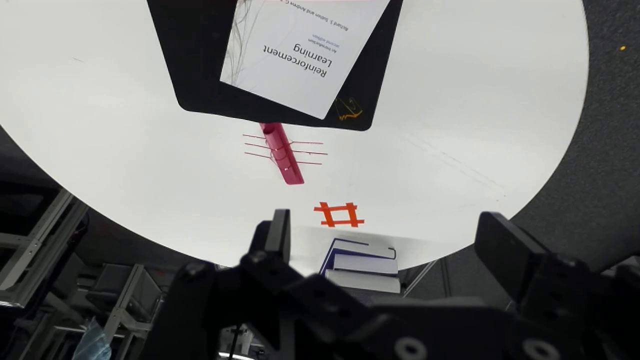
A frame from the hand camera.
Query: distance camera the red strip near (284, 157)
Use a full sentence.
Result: From the lens, the red strip near (284, 157) is about 73.0 centimetres away.
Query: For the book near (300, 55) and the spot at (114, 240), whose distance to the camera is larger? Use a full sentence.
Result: When the book near (300, 55) and the spot at (114, 240) are compared by camera distance, the farther is the spot at (114, 240).
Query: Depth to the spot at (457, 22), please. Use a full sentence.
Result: The estimated depth of the spot at (457, 22) from the camera is 49.6 centimetres.
